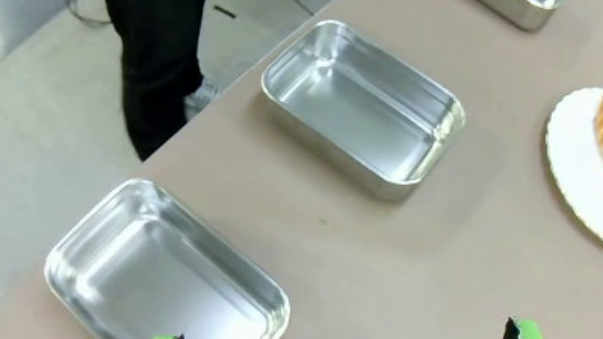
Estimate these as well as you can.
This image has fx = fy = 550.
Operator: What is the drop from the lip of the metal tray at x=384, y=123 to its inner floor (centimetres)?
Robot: 5 centimetres
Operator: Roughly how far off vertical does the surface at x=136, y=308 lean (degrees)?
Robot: 88 deg
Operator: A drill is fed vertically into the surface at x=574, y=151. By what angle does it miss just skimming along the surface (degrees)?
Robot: 83 deg
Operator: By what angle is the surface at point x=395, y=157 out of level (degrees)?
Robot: 1 deg
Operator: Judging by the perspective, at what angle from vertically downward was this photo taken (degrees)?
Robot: 28 deg
